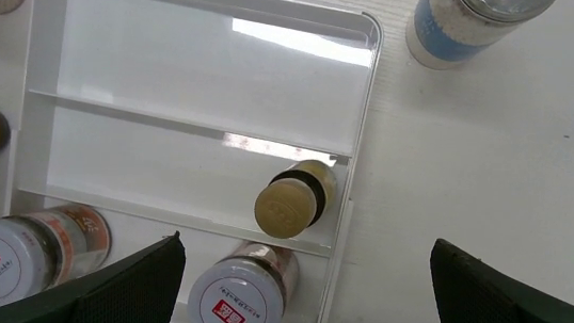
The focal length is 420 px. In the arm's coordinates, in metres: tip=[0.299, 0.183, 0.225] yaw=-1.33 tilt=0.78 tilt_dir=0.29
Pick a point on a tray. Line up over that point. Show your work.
Tray: pixel (175, 94)
Going straight down, the gripper lands at: (321, 214)
Gap right in the picture ≈ -0.131 m
Gap up in the picture ≈ 0.085 m
Picture right, in the arm's axes = (cos(yaw), sin(yaw)) = (cos(-1.33), sin(-1.33)) = (0.238, -0.971)
Picture up, in the arm's axes = (-sin(yaw), cos(yaw)) = (0.971, 0.238)
Move = gap right * picture right + gap up * picture up = -0.131 * (0.238, -0.971) + 0.085 * (0.971, 0.238) = (0.051, 0.147) m
Goal = tip + move = (0.299, 0.183) + (0.051, 0.147) = (0.350, 0.330) m
Distance to move = sqrt(0.051^2 + 0.147^2) = 0.156 m
Lined up before moving (within 0.02 m)? 0.156 >= 0.02, so no
